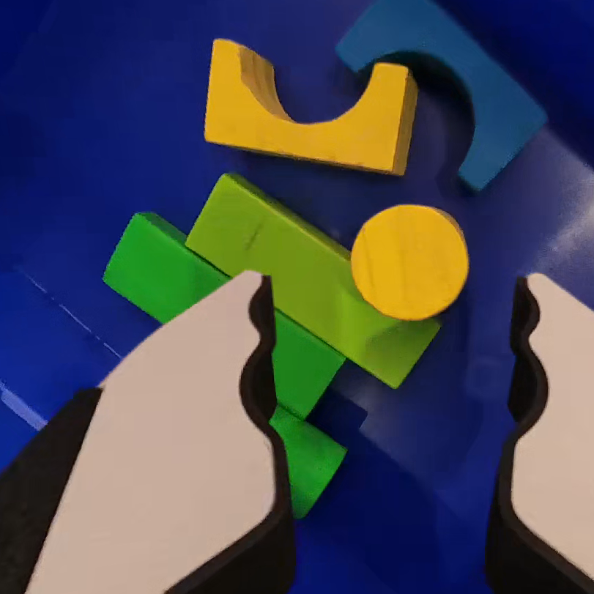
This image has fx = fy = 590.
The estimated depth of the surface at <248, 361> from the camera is 0.10 m.
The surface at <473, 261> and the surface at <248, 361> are 0.13 m apart.
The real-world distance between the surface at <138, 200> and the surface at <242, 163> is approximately 0.04 m.
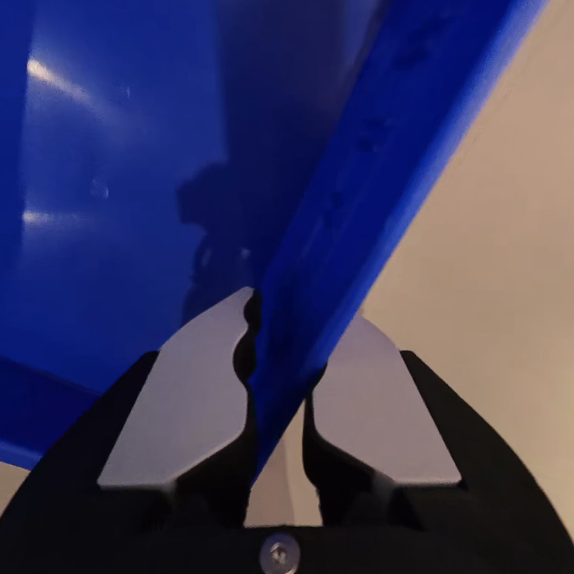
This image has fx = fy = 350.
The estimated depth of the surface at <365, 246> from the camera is 0.09 m.
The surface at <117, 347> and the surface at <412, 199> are 0.20 m apart.
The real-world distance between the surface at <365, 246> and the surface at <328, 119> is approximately 0.09 m.
